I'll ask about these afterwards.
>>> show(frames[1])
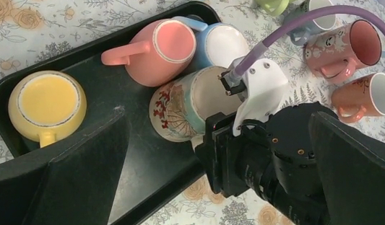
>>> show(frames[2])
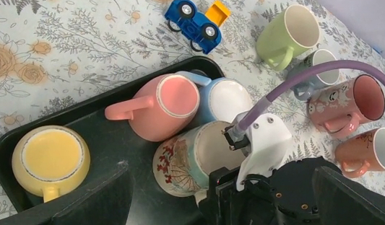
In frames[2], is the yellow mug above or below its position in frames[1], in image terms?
below
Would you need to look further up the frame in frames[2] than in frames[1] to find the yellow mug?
no
